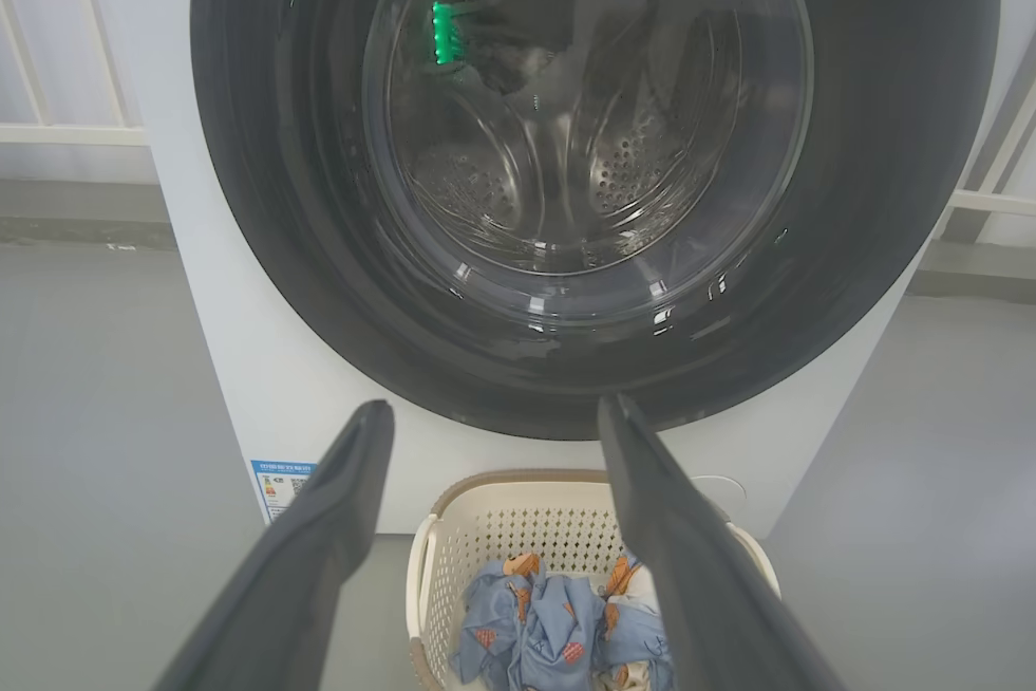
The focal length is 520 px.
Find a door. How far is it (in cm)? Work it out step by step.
Pixel: (892, 162)
Endpoints: (224, 194), (949, 194)
Span in the image = 949 - 224 = 725 px
Real span ≈ 47.8 cm
Depth = focal length × real span / span in the image = 520 × 47.8 / 725 = 34.3 cm
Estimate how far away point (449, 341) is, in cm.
41.4
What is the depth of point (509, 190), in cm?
42.5
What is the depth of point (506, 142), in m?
0.402
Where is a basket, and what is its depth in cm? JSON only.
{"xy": [511, 510], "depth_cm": 54.2}
